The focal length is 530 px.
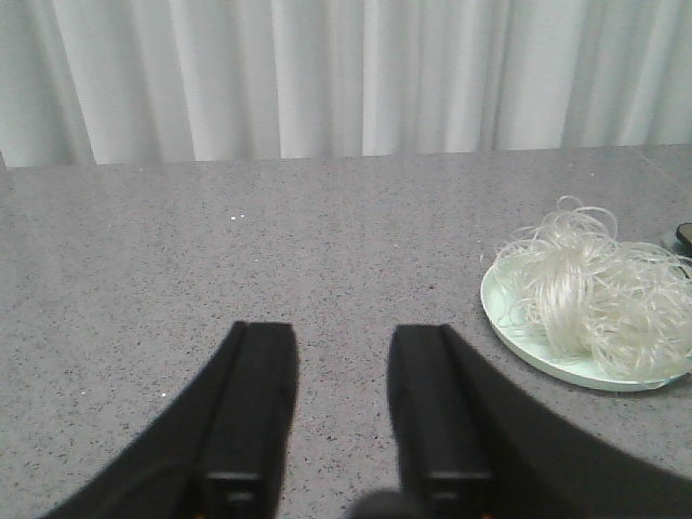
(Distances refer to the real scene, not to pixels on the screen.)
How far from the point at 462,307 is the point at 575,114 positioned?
1.540ft

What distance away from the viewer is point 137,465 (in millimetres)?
71

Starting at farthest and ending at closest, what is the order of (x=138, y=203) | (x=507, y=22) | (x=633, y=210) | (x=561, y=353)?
(x=507, y=22), (x=138, y=203), (x=633, y=210), (x=561, y=353)

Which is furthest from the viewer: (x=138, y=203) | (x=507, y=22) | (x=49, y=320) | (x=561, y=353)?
(x=507, y=22)

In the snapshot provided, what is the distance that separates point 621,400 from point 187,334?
358 millimetres

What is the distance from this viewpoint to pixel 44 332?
19.15 inches

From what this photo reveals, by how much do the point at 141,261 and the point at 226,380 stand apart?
53.3 cm

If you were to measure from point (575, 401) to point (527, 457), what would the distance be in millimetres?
373

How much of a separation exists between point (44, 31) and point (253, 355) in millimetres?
807

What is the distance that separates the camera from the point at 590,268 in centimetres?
42.2

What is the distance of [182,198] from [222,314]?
26.6cm

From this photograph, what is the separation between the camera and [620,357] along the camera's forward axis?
0.397 metres

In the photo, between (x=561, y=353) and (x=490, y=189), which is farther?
(x=490, y=189)

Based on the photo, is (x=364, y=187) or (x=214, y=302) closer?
(x=214, y=302)

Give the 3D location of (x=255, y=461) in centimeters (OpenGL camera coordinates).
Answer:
(-1.3, -3.2, -7.5)

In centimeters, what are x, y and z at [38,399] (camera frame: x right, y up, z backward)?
(-24.1, -12.8, -41.8)

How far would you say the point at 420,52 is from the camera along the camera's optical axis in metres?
0.756

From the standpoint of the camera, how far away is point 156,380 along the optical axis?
43.1 centimetres

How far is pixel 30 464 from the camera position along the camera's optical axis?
368mm

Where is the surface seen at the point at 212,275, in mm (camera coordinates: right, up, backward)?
(-141, -42, -555)

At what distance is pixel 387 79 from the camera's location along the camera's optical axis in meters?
0.760

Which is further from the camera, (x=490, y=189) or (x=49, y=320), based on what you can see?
(x=490, y=189)

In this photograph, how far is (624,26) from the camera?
749mm
